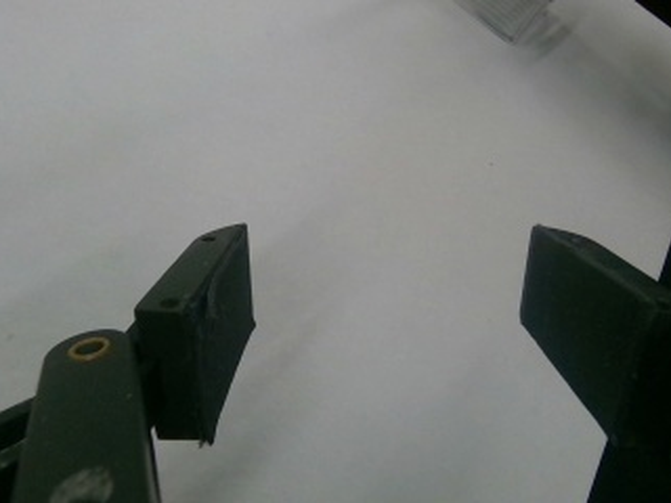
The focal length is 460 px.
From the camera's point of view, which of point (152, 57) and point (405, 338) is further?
point (152, 57)

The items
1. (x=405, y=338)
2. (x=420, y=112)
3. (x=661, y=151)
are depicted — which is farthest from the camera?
(x=661, y=151)

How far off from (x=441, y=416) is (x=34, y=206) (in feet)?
0.541

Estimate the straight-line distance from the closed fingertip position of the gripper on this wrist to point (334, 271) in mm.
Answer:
76

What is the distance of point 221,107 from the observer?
0.208 meters

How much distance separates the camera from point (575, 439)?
18.7 centimetres

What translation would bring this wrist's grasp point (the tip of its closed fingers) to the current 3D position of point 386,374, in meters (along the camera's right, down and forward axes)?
(0.008, 0.045, 0.061)

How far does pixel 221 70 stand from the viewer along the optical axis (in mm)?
220

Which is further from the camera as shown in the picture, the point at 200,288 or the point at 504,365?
the point at 504,365

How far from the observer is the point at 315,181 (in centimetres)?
20.6

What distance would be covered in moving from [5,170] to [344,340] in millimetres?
136

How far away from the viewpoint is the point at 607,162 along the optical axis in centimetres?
29.7

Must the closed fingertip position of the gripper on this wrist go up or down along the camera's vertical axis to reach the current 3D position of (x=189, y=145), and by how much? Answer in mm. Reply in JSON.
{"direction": "up", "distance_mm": 47}

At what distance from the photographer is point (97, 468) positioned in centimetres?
4.8

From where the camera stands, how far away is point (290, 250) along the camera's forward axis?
0.184 m

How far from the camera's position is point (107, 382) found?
6.2 cm

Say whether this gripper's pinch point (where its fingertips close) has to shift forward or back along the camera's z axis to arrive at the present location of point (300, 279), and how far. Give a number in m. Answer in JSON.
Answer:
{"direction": "forward", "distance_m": 0.068}

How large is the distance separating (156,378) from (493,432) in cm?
14.6

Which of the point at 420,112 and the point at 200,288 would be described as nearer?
the point at 200,288

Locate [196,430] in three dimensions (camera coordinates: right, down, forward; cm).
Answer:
(-2.3, 2.9, 7.5)

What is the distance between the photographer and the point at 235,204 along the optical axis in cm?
18.6

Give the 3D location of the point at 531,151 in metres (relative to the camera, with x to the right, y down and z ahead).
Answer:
(0.119, -0.060, 0.273)

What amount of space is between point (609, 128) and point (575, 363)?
0.294 metres

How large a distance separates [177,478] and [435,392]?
96mm

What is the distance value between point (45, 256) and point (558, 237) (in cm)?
15.5

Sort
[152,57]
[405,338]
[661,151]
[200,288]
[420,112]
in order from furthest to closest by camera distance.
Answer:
[661,151] → [420,112] → [152,57] → [405,338] → [200,288]

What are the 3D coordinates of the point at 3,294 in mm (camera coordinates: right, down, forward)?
(-104, 13, 142)
